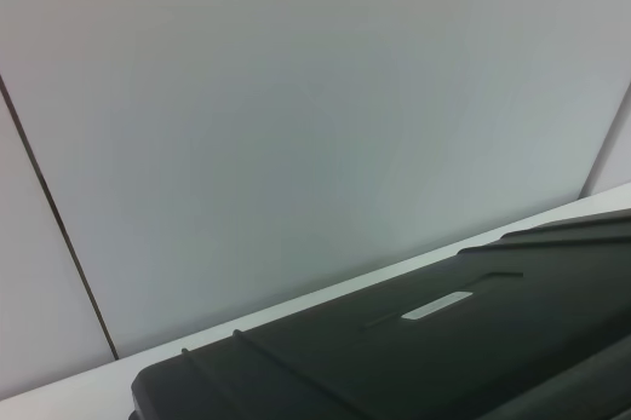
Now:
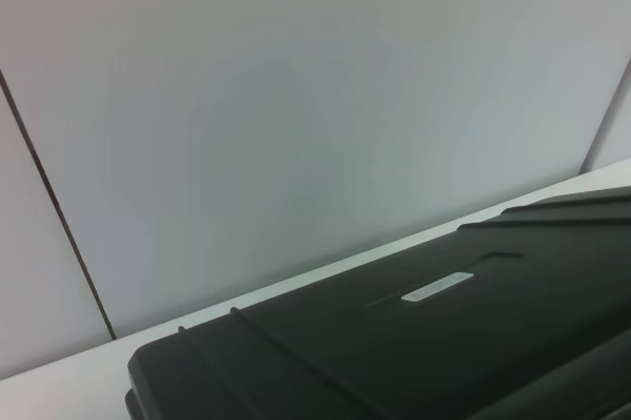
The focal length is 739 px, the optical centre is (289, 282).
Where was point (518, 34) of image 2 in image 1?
[520, 59]
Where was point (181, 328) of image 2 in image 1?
[184, 350]
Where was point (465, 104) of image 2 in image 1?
[467, 128]
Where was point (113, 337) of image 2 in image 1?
[115, 357]
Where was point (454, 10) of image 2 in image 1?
[457, 35]
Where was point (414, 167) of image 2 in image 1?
[416, 189]
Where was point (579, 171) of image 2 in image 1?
[579, 195]
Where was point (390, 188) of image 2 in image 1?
[392, 210]
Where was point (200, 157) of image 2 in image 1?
[205, 178]
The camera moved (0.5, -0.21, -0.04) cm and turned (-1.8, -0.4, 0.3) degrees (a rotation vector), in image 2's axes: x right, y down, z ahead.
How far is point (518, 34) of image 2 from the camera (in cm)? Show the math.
Match in image 1: (520, 59)
Lens distortion: small
Without the rotation = (520, 59) rotated by (1.8, 0.4, -0.3) degrees = (527, 32)
Shift in x = 527 - 518 = 9 px, too small to triangulate
Depth ~ 48.6 cm
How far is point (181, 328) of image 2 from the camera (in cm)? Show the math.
Match in image 1: (184, 350)
Lens distortion: small
Without the rotation = (184, 350) rotated by (1.8, 0.4, -0.3) degrees = (190, 327)
Shift in x = 190 - 181 = 9 px, too small to triangulate
Depth ~ 45.2 cm
